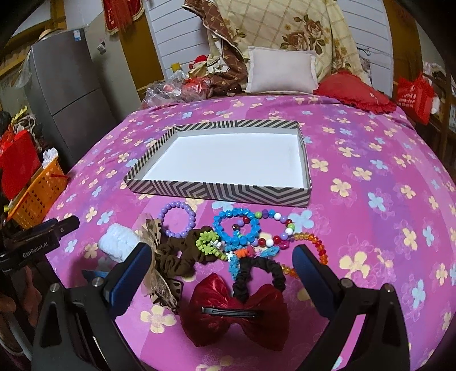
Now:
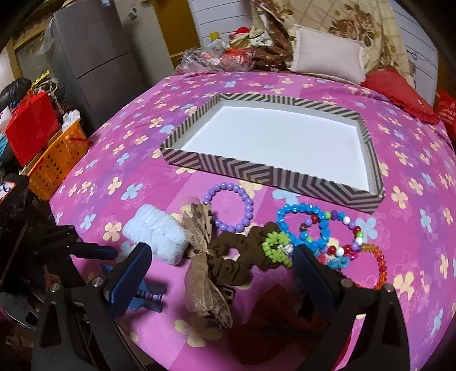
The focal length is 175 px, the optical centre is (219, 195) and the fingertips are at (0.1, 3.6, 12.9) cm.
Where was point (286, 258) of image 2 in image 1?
[216, 250]
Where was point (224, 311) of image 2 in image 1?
[166, 291]
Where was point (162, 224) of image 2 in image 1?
[125, 236]
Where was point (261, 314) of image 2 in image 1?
[200, 297]
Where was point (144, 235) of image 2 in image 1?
[112, 245]
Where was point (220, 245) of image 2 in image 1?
[166, 247]
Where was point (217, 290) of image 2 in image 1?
[161, 277]
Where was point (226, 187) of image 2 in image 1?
[175, 205]
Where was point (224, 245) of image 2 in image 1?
[169, 246]
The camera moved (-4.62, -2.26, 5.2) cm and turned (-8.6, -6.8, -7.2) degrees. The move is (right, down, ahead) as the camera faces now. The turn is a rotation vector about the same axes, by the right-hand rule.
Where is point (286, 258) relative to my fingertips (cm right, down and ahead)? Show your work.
Same point in image 1: (216, 250)
Lens distortion: too large to triangulate
Estimated depth ≈ 14.0 cm
Right of the camera ≈ 5.9 cm
Down from the camera ≈ 5.6 cm
Offset = (right, down, depth) - fingertips = (5.9, 5.6, 14.0) - (0.1, 3.6, 12.9) = (5.8, 2.0, 1.1) cm
Would closing now pinch that exact spot? no
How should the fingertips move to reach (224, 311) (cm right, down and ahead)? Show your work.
Same point in image 1: (166, 291)
Lens distortion: large, but it has little effect on this depth
Without the rotation = (166, 291) rotated by (8.6, 6.8, 7.2) degrees = (182, 252)
Parallax in y = 252 - 311 = -59 px
Pixels from centre = 252 - 195 = 57 px
Depth = (focal length * move down - pixels from centre * move ahead) / parallax = (175 * (-2.26) - 57 * 5.2) / (-59) = (-395.5 - 296.4) / (-59) = -691.9 / (-59) = 11.7 cm
Right of the camera ≈ 0.3 cm
Down from the camera ≈ 9.2 cm
Offset = (right, down, depth) - fingertips = (0.3, 9.2, 11.7) - (0.1, 3.6, 12.9) = (0.2, 5.6, -1.2) cm
Would closing now pinch that exact spot? no
